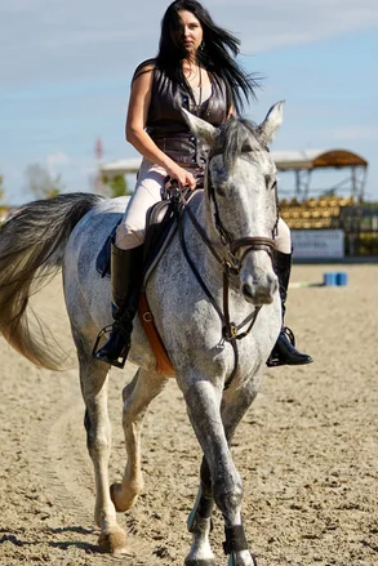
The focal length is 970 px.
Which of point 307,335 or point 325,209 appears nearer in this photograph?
point 307,335

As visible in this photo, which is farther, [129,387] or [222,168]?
[129,387]

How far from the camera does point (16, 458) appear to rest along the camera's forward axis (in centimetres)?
754

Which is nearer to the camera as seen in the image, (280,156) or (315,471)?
(315,471)

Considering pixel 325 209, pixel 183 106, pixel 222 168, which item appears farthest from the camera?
pixel 325 209

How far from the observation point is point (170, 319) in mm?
4797

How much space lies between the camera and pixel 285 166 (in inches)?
1631

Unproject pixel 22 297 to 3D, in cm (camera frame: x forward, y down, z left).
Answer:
(712, 10, 122)

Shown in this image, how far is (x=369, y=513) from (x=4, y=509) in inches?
89.7

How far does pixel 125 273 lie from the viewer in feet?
16.9

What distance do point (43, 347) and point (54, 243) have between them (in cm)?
83

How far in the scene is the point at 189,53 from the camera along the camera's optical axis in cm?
534

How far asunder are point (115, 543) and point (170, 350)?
4.23 ft

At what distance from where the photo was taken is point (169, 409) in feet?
31.4

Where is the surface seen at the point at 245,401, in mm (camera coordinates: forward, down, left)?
(4926, 597, -286)

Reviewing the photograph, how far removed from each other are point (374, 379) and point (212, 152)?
268 inches

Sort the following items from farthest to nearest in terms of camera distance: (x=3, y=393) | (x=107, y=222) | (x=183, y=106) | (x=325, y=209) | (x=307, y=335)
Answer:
(x=325, y=209) → (x=307, y=335) → (x=3, y=393) → (x=107, y=222) → (x=183, y=106)

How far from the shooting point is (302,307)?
62.5 feet

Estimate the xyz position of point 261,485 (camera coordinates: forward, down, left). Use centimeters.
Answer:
(658, 136, -48)

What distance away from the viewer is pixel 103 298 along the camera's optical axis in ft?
18.9

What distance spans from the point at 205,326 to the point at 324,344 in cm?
940

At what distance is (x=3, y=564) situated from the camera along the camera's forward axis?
17.1 feet

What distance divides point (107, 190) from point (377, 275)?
35.8m
